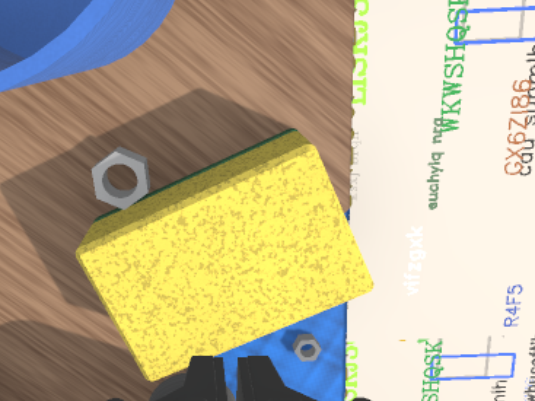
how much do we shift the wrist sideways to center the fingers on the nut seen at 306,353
right: 3.9 centimetres

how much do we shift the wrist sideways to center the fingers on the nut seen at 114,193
left: 3.7 centimetres

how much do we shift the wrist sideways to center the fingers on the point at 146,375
left: 2.5 centimetres

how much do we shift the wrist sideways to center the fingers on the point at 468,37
right: 9.0 centimetres

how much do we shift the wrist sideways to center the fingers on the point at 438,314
right: 9.2 centimetres

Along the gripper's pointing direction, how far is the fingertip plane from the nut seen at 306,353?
about 8.6 centimetres

